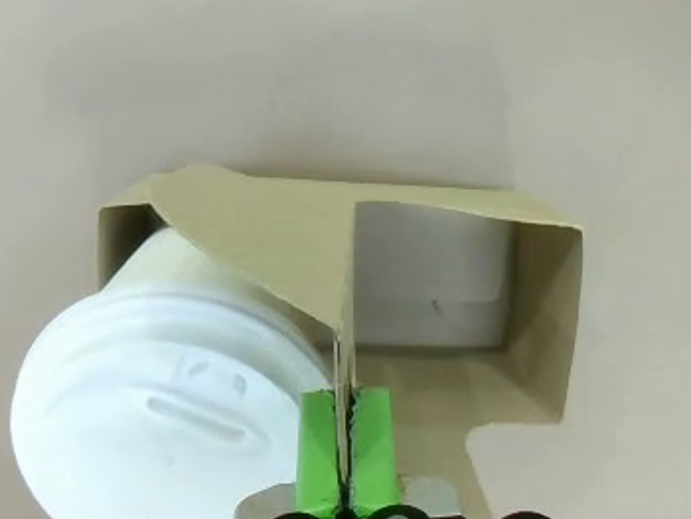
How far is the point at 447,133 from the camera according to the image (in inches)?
13.11

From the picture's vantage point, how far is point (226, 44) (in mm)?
316

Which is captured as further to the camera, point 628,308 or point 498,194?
point 628,308

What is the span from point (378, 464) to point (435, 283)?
0.22m

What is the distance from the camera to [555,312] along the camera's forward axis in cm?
32.4

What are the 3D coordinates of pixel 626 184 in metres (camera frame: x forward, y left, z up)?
(0.346, -0.144, 0.038)

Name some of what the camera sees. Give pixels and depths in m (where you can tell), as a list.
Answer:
- cup lid (168,411)
- carrier (539,326): 0.335 m

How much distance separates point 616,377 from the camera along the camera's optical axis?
0.37 metres

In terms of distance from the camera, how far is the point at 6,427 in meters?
0.35

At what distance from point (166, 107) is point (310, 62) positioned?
0.07 m

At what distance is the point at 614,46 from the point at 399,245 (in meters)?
0.15

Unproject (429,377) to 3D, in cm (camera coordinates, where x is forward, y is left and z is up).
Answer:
(34.8, -4.1, -5.8)

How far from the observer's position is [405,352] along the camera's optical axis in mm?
358

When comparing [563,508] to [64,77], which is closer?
[64,77]

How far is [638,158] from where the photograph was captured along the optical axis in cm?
34.3

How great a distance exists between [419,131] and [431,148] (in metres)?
0.01

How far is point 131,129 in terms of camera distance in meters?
0.32

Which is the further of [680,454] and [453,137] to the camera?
[680,454]
